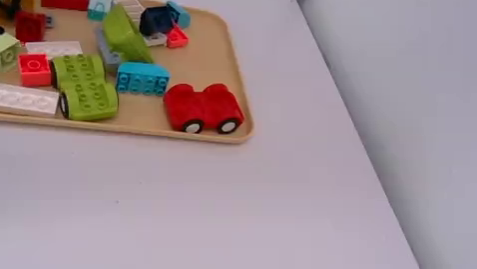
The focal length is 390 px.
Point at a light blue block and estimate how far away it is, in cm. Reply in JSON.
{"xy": [147, 78], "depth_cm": 47.0}
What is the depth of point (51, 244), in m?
0.35
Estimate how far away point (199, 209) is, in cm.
41.8
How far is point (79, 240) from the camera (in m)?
0.36
